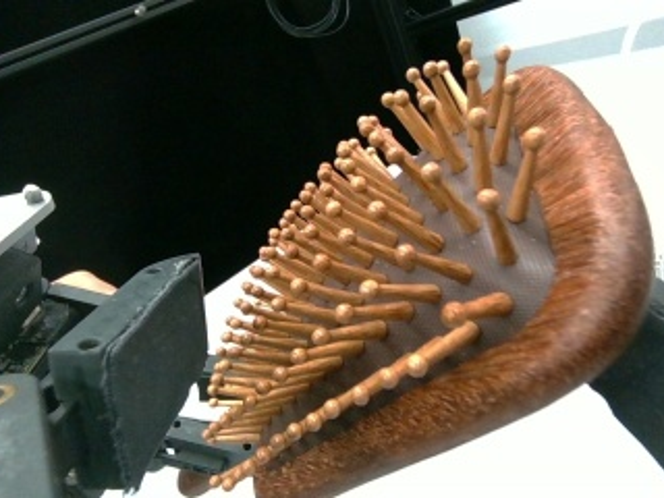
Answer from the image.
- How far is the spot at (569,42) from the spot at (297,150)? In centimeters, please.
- ~88.1 centimeters
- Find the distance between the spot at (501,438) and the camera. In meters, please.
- ~0.219 meters
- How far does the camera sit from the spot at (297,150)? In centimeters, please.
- ~146.8 centimeters
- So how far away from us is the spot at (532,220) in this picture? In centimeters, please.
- ~7.5 centimeters
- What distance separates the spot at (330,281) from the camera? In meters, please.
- ~0.104 meters
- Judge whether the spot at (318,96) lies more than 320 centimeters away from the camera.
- No
